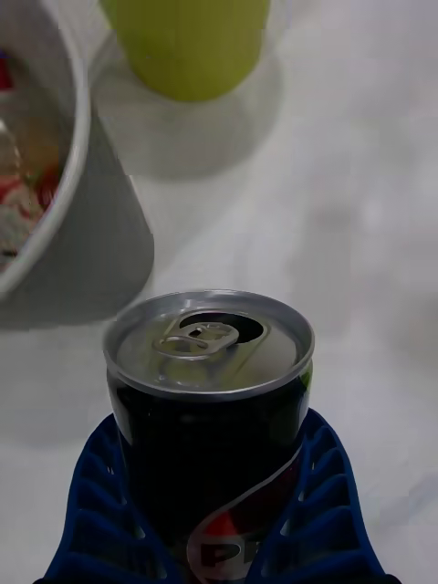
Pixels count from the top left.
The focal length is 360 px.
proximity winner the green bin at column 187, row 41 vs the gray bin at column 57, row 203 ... gray bin
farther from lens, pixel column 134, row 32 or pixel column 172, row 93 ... pixel column 172, row 93
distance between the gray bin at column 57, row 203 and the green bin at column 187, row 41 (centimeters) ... 24.8
